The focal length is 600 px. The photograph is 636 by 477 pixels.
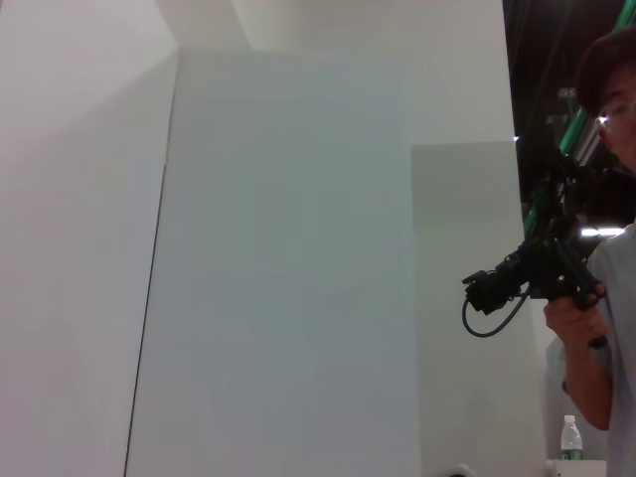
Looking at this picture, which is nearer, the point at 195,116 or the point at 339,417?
the point at 339,417

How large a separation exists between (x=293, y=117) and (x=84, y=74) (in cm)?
35.0

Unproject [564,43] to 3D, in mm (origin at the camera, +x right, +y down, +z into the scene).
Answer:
(1920, -1502, 4631)

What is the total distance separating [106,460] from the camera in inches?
30.00

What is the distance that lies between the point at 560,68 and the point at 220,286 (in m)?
4.691

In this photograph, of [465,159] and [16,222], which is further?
[465,159]

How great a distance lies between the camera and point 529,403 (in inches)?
73.00

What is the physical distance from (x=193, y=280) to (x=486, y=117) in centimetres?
164.6

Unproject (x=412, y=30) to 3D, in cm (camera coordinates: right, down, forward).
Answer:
(39.9, -83.1, 239.7)

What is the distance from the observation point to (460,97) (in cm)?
227.4

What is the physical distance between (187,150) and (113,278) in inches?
10.67

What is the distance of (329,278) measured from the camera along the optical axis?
898 millimetres

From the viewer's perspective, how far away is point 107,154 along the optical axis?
31.26 inches

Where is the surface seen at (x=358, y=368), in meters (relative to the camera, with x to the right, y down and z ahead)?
(0.066, 0.178, 0.847)

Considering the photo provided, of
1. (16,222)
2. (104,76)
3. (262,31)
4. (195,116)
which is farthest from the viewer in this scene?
(262,31)

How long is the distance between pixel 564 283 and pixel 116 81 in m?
0.666

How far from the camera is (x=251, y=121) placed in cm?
99.4

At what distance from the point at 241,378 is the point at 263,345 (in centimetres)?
5.4

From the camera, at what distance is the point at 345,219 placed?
932 mm

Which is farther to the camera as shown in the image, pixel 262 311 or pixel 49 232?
pixel 262 311

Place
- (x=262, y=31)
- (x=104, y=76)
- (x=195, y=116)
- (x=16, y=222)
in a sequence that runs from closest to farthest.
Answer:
1. (x=16, y=222)
2. (x=104, y=76)
3. (x=195, y=116)
4. (x=262, y=31)

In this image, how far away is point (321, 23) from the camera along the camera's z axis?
7.939ft

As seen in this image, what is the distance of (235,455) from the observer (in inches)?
31.76
